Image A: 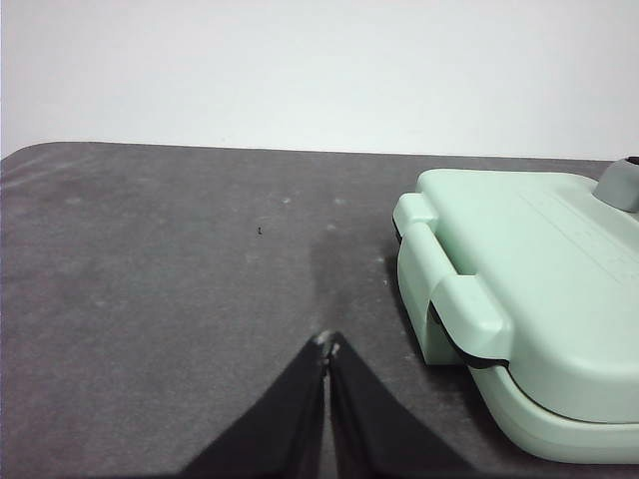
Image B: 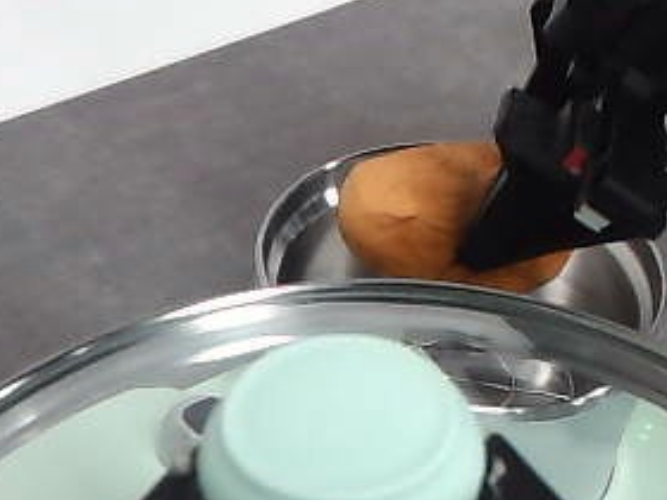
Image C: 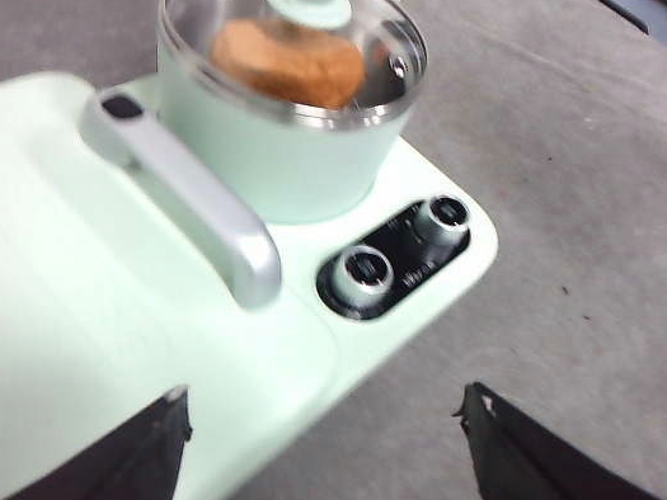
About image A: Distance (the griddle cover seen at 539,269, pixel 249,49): 0.531 meters
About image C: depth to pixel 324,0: 0.316 meters
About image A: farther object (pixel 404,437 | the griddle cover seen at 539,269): the griddle cover seen at 539,269
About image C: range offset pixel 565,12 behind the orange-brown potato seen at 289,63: 0.458 meters
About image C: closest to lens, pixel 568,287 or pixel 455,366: pixel 455,366
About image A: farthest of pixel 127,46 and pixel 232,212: pixel 127,46
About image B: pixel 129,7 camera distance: 0.762 meters
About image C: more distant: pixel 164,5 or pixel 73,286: pixel 164,5
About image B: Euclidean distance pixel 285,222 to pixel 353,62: 0.414 meters
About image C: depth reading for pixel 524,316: 0.446 meters
